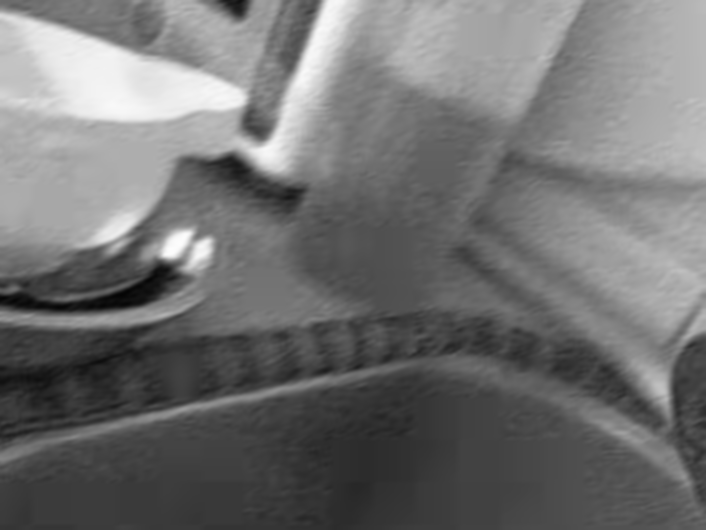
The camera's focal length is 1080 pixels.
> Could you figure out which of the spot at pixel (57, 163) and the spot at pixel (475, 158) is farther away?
The spot at pixel (475, 158)
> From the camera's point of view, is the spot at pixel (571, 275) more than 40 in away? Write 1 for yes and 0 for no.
0
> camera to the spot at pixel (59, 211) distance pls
10.9 in
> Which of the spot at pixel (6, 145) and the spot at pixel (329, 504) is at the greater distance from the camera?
The spot at pixel (329, 504)
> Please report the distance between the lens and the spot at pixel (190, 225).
12.9 in
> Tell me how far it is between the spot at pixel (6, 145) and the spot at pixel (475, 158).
7.1 in
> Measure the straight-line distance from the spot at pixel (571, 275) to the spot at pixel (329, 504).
7.6 in
